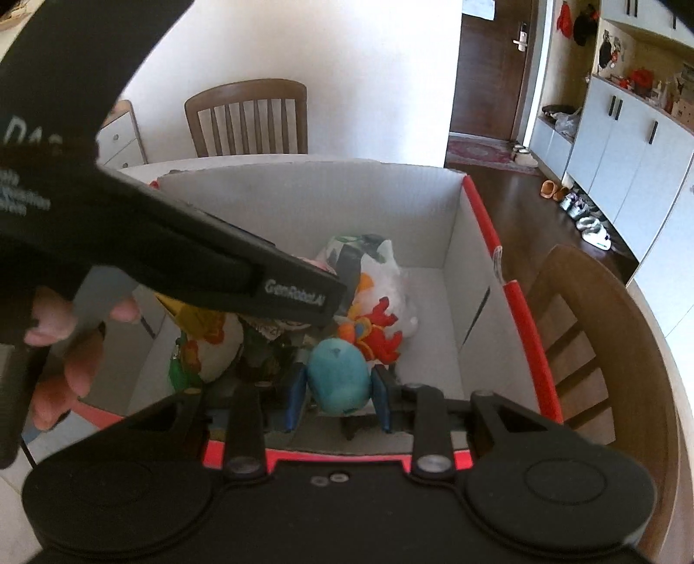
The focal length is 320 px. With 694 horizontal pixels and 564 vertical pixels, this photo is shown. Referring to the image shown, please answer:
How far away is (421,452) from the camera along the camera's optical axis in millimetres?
61

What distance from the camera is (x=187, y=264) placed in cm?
7.9

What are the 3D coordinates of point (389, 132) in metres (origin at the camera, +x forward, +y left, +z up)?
(1.103, -0.185, 0.617)

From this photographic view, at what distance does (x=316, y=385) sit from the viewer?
131 mm

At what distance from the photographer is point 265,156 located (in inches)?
19.81

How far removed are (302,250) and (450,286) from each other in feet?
0.47

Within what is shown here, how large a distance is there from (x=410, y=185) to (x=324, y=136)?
1027mm

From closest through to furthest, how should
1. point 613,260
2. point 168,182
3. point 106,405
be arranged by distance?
point 106,405 < point 168,182 < point 613,260

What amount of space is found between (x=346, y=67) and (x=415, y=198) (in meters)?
0.97

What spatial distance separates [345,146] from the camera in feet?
3.80

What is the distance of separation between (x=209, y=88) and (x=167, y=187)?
41.10 inches

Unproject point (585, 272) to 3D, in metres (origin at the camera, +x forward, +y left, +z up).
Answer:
(0.302, -0.292, 0.028)

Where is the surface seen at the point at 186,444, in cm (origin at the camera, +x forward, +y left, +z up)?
(6.3, 3.6, -3.4)

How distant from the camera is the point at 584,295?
0.980 ft

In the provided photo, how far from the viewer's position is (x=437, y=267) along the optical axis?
1.019ft

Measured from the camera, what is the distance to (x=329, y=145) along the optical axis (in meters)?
1.16

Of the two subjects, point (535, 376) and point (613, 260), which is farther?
point (613, 260)

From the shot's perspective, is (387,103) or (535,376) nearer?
(535,376)

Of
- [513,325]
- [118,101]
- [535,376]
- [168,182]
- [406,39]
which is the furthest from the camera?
[118,101]

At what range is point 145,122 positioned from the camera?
41.22 inches

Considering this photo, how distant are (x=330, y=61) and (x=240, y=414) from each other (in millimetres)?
1177

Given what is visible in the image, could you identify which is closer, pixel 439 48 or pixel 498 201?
pixel 439 48

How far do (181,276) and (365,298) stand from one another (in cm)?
14.1
